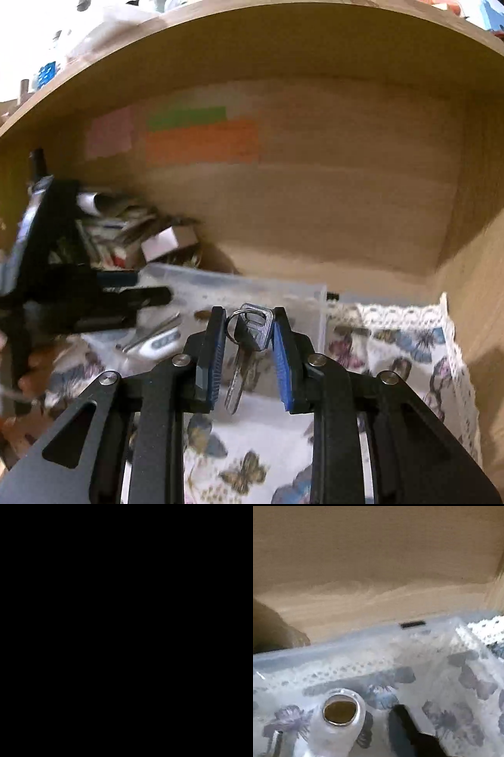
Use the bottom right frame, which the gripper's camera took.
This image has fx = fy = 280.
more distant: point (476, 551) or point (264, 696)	Point (476, 551)
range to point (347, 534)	29 cm
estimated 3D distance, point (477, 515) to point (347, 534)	20 cm
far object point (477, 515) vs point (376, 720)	Point (477, 515)
